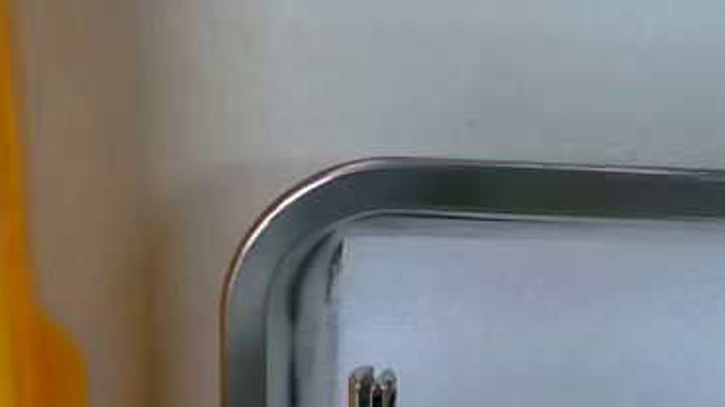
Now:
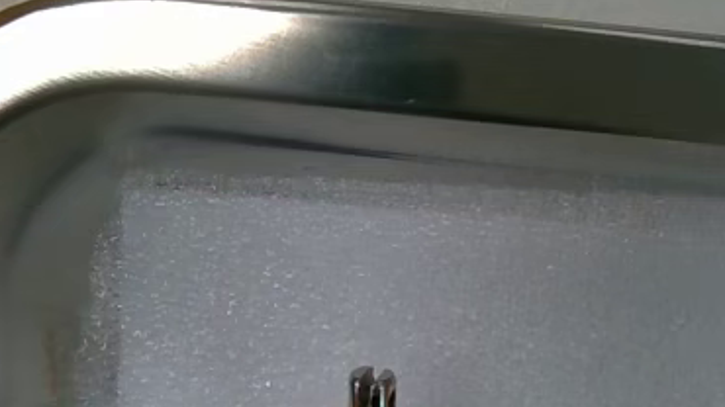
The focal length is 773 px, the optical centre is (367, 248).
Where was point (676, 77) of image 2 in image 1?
[651, 189]
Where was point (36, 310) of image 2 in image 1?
[296, 310]
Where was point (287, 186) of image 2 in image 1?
[431, 231]
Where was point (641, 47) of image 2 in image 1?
[634, 176]
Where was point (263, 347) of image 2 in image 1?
[419, 320]
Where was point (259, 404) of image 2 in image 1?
[417, 352]
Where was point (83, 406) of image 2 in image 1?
[317, 359]
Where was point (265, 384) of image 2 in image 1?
[420, 341]
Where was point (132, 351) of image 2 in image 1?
[344, 327]
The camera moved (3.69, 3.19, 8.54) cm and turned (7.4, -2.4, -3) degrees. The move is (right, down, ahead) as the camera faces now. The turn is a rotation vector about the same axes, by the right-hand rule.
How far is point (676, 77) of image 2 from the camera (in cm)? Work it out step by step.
Same point in image 1: (651, 189)
Lens distortion: small
Without the rotation = (651, 189) rotated by (-7.4, 2.4, 3) degrees = (688, 305)
Shift in y = 305 - 77 = 228 px
Pixels from centre = 305 - 248 = 57 px
Depth = (focal length * move down - pixels from centre * move ahead) / shift = (773 * 3.19 - 57 * 8.54) / 228 = (2465.87 - 486.78) / 228 = 1979.09 / 228 = 8.7 cm
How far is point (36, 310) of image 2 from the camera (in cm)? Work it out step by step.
Same point in image 1: (296, 310)
Lens distortion: small
Without the rotation = (296, 310) rotated by (-7.4, 2.4, 3) degrees = (322, 409)
Shift in x = 322 - 36 = 286 px
Pixels from centre = 322 - 367 = -45 px
Depth = (focal length * move right - pixels from centre * move ahead) / shift = (773 * 3.69 - (-45) * 8.54) / 286 = (2852.37 - (-384.3)) / 286 = 3236.67 / 286 = 11.3 cm
